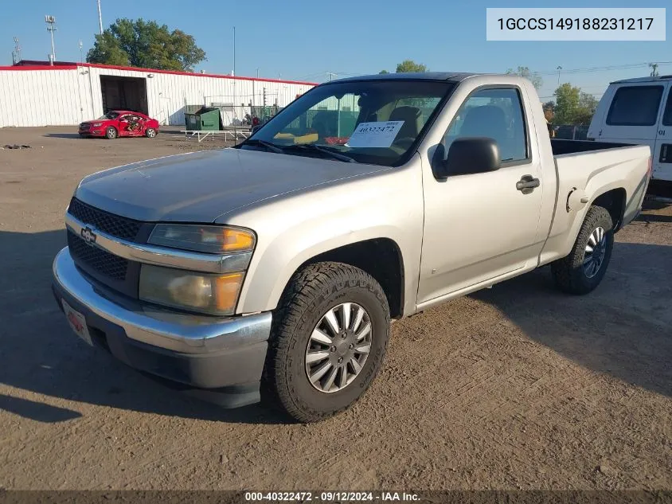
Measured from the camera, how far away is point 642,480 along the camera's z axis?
254 cm

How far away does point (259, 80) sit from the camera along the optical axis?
51412 millimetres

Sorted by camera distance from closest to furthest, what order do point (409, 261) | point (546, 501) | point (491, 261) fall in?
point (546, 501)
point (409, 261)
point (491, 261)

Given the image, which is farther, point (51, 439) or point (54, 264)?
point (54, 264)

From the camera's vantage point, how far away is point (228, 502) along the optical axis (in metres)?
2.38

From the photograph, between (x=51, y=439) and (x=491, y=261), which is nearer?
(x=51, y=439)

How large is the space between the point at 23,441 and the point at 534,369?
3066 millimetres

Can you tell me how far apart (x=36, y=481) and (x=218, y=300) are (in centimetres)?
121

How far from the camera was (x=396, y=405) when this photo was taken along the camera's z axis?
3148mm

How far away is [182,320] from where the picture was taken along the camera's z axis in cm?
241

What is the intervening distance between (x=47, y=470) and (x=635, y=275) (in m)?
5.56

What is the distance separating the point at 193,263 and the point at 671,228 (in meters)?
7.80

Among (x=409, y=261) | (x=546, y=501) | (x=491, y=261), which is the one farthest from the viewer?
(x=491, y=261)

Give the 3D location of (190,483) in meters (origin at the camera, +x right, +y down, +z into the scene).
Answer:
(-0.67, 1.07, 2.49)

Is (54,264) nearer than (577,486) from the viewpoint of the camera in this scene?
No

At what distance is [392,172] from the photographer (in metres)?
3.03

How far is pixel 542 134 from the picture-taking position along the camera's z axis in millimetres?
4069

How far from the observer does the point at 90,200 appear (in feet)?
9.60

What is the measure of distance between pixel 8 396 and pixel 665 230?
8.18m

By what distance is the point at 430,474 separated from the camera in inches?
101

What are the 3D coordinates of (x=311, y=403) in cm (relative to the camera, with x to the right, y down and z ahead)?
(-13, 80, 282)

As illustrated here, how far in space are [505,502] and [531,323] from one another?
87.2 inches

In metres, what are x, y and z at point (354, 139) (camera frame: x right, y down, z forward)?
(0.12, -0.74, 3.52)
